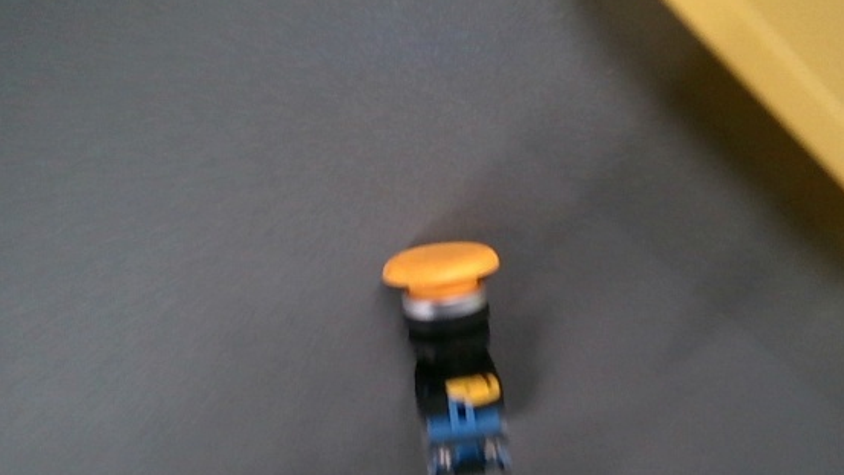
Please estimate the real-world length of the orange-yellow cap at (440, 271), taking its longest visible dimension. 3.9 cm
What depth does the camera see the orange-yellow cap at (440, 271) at? 19.1 cm
